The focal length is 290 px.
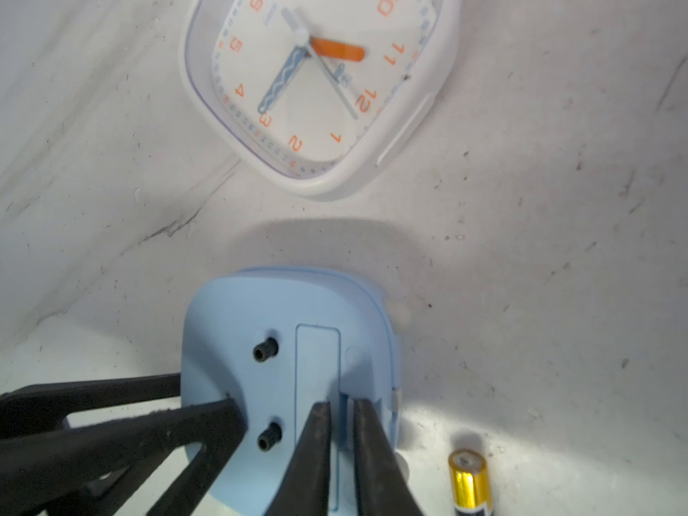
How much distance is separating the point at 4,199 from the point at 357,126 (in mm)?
355

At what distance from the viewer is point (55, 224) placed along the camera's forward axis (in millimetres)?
228

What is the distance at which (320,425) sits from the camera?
0.268 feet

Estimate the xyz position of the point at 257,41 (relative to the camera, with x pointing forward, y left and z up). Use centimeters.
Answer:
(11.3, 3.5, 8.1)

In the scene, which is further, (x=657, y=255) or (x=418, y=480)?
(x=418, y=480)

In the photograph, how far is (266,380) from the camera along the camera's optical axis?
0.361 ft

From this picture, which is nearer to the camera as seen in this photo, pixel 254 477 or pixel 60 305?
pixel 254 477

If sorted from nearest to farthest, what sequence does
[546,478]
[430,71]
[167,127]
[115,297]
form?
1. [430,71]
2. [546,478]
3. [167,127]
4. [115,297]

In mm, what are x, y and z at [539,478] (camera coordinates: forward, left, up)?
(113, -74, -78)

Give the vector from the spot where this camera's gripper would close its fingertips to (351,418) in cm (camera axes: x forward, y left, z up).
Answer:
(0.1, -0.3, -0.1)

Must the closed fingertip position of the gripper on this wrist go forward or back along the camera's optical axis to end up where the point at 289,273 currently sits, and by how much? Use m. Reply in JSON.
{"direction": "forward", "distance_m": 0.018}

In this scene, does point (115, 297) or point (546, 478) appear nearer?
point (546, 478)

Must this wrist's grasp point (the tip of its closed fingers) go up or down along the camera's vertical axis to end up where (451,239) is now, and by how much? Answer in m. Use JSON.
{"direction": "up", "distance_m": 0.056}

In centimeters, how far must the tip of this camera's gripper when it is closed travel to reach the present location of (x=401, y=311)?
5.0

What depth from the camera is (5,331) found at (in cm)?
26.3

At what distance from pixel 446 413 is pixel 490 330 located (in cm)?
3.8

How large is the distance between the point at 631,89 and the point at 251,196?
6.32 inches

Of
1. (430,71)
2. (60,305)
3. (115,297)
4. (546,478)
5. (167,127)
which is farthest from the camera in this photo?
(60,305)

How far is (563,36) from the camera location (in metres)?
0.105

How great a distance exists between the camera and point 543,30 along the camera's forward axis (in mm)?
107

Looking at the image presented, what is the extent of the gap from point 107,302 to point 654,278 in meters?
0.295

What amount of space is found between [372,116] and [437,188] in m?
0.040

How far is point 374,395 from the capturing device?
0.095m

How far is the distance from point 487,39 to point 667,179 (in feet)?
0.252

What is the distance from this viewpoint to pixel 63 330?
0.227m

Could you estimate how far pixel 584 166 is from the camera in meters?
0.104

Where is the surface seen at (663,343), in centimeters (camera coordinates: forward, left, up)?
(9.8, -10.6, -2.7)
